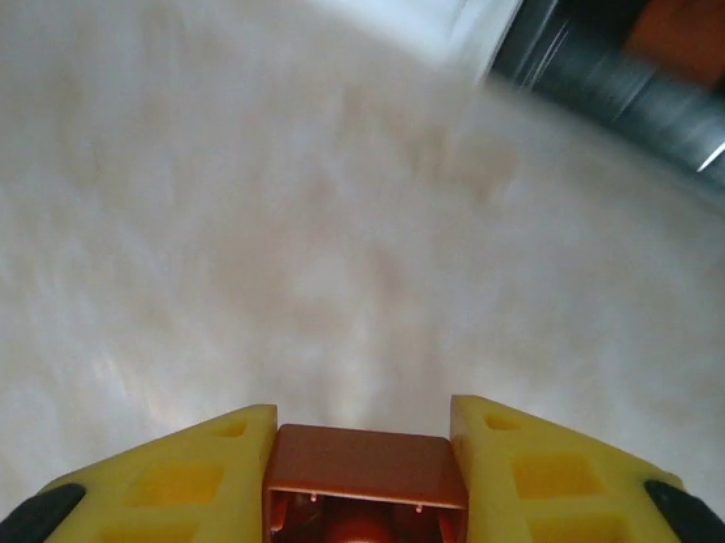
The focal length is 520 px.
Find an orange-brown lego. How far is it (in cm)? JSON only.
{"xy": [338, 484], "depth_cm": 7.2}
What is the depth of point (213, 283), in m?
0.209
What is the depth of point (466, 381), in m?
0.193
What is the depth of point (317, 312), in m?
0.202
